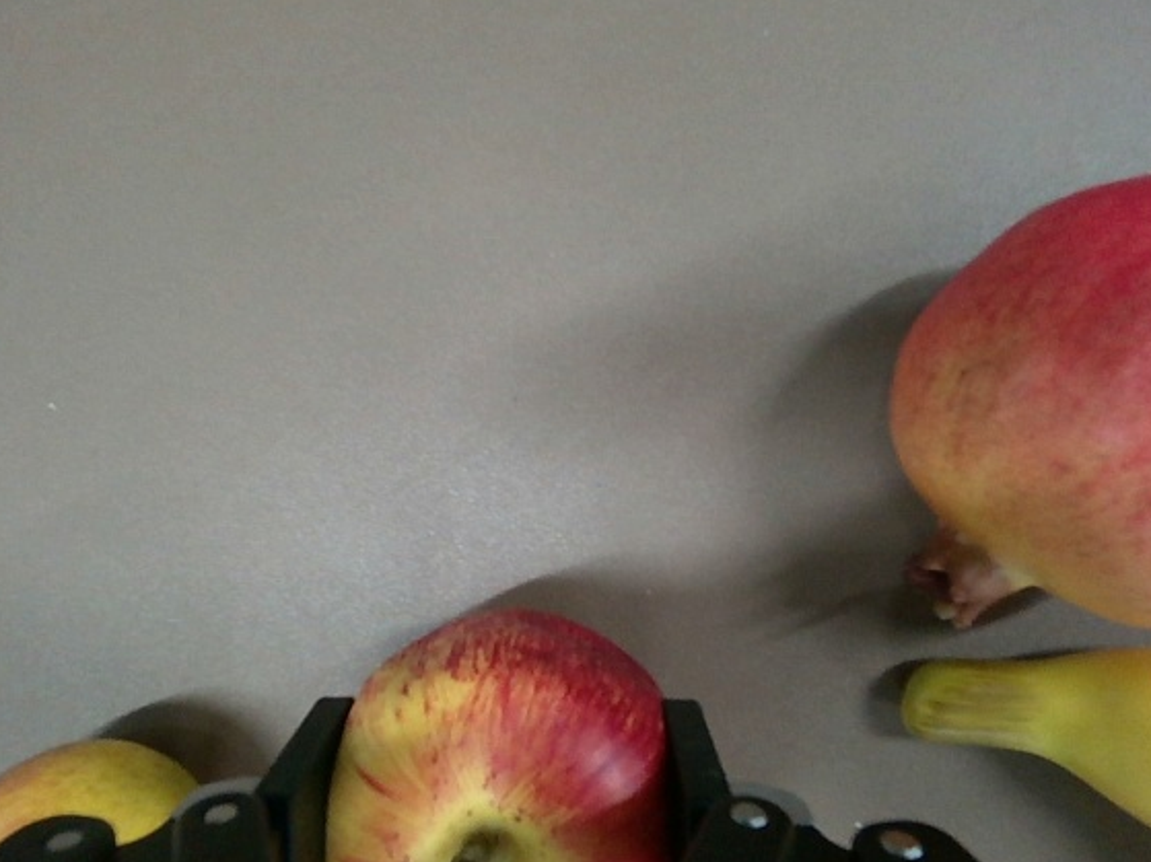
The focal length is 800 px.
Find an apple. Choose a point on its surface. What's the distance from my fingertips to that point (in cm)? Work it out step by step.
Where the fingertips would meet: pixel (506, 765), depth ≈ 16.4 cm
Apple: pixel (493, 782), depth ≈ 12.9 cm
Forward = object depth - fingertip depth = 12.9 - 16.4 = -3.5 cm
Right of the fingertips ≈ 0.0 cm
Down from the fingertips ≈ -1.0 cm
Distance = √(forward² + right² + down²) = √((-3.5)² + 0.0² + (-1.0)²) = 3.6 cm
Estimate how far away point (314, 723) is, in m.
0.146
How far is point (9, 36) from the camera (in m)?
0.209
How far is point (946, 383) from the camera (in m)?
0.135
